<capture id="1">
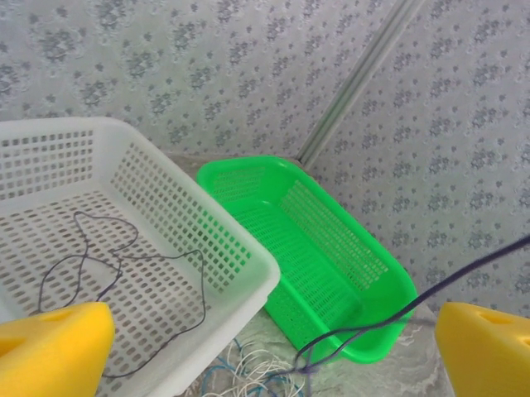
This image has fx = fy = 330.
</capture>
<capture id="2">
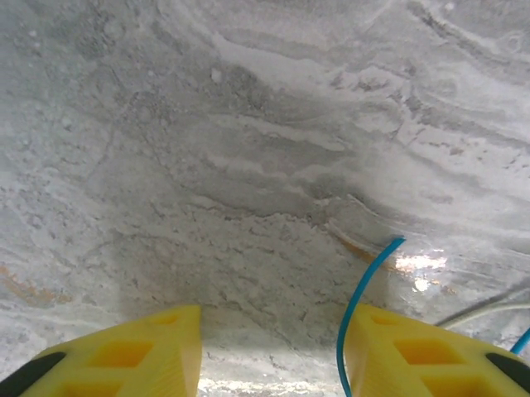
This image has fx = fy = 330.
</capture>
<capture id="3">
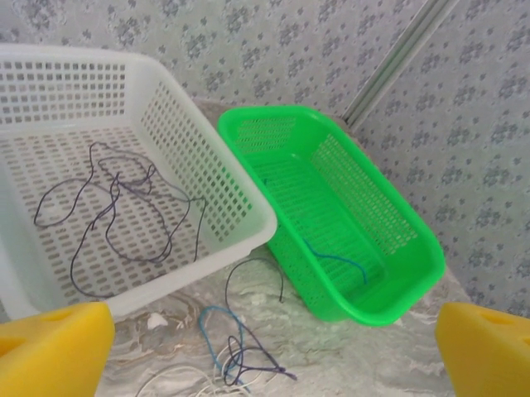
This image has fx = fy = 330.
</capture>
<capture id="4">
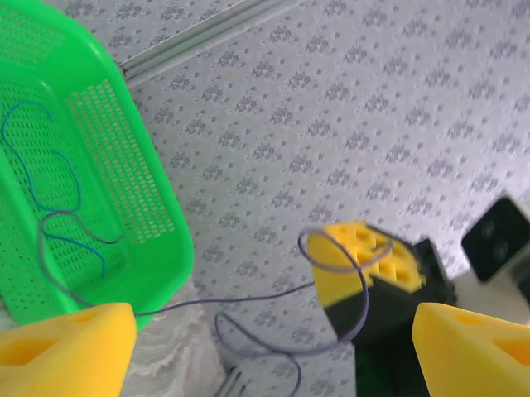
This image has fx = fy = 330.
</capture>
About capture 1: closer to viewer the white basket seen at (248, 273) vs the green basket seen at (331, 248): the white basket
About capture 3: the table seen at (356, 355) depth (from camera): 44 cm
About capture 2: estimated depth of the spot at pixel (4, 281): 9 cm
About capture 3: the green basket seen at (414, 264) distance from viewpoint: 52 cm
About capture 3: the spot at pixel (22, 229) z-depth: 34 cm
